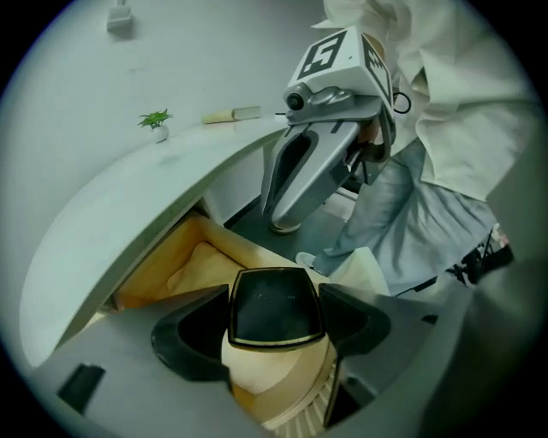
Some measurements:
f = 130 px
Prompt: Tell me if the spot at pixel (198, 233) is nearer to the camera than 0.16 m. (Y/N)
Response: N

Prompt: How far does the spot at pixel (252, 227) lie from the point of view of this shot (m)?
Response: 1.097 m

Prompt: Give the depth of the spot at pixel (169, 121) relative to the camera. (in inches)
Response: 15.2 in

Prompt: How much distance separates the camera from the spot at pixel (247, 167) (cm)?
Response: 103.8 cm

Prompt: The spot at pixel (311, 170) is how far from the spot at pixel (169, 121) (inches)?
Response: 27.2 in

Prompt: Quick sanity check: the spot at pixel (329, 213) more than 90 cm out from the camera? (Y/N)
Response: Y

